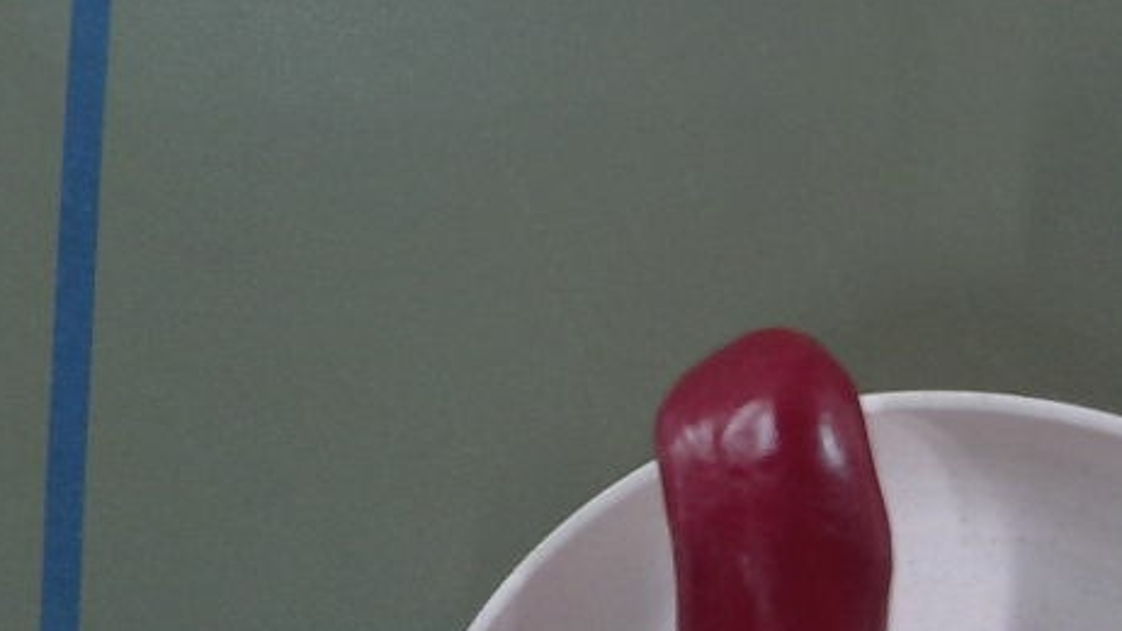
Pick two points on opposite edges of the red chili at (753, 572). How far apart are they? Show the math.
Real size ≈ 2.7 cm
Edge pixels: (676, 574), (890, 570)
Size in the image = √((890 − 676)² + (574 − 570)²) = 214 px
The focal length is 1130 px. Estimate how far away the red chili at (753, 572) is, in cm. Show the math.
Depth = focal length × real size ÷ size in the image = 1130 × 2.7 ÷ 214 = 14.3 cm
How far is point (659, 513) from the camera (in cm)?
20.2
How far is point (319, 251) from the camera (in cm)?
24.6
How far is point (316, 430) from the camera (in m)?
0.244
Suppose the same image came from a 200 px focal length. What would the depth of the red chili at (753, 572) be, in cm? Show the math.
Depth = focal length × real size ÷ size in the image = 200 × 2.7 ÷ 214 = 2.5 cm
